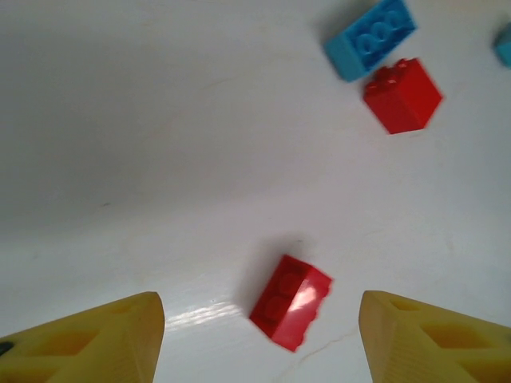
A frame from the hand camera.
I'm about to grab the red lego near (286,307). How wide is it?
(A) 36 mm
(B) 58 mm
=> (A) 36 mm
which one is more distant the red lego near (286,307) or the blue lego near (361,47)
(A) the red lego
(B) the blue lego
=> (B) the blue lego
